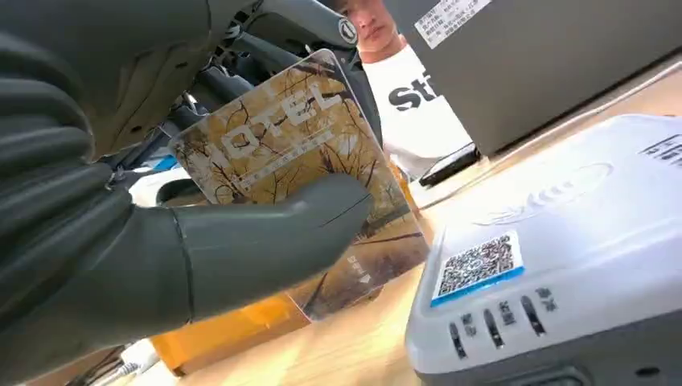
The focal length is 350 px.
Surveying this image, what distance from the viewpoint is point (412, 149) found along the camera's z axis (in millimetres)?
757

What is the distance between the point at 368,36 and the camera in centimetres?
79.8

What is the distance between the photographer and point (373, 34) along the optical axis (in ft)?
2.610

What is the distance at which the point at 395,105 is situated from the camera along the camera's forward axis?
0.801m
